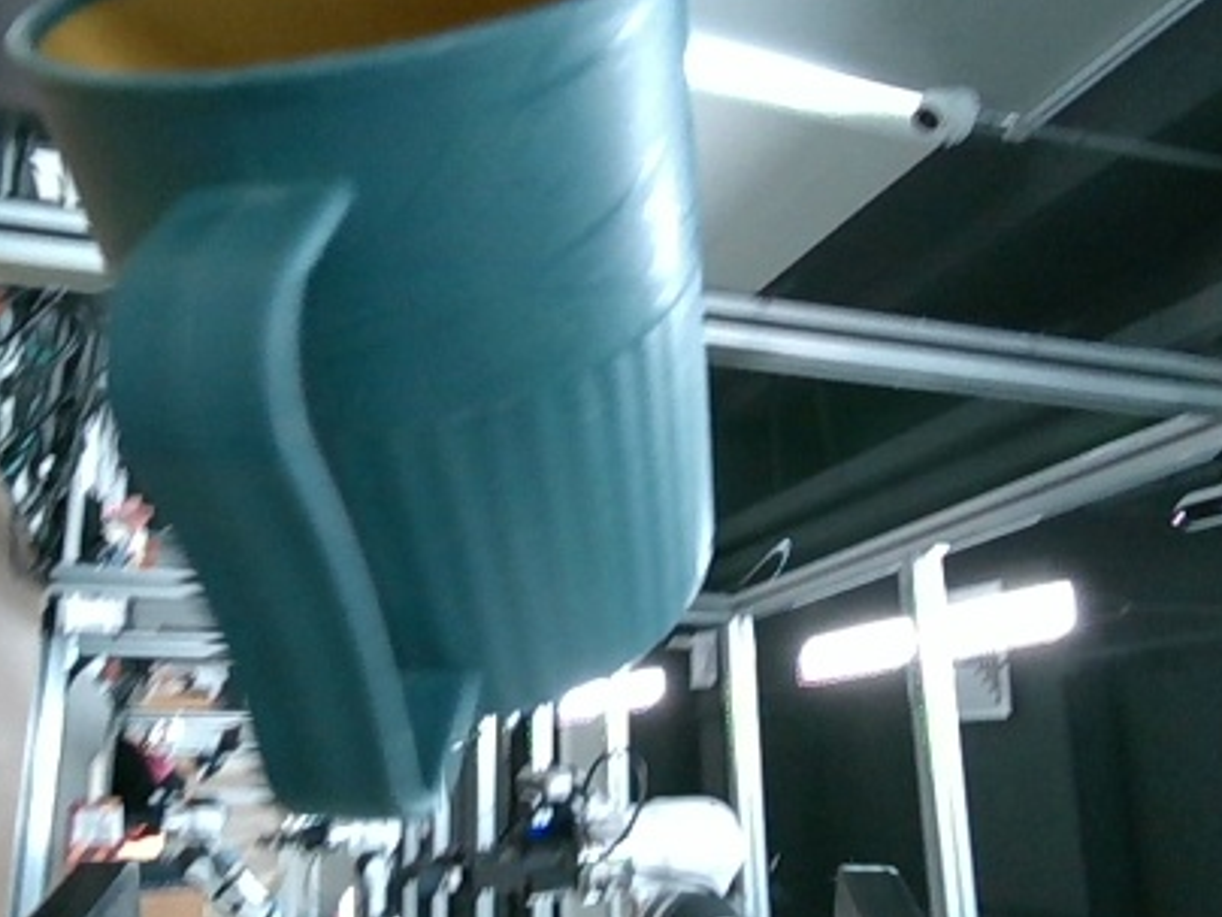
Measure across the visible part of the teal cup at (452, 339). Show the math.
Physical size ≈ 7.4 cm
Edge pixels: (121, 432), (701, 270)
Apparent size = √((701 - 121)² + (432 - 270)²) = 602 px
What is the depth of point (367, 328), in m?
0.132
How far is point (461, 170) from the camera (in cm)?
12.6
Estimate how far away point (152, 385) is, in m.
0.120
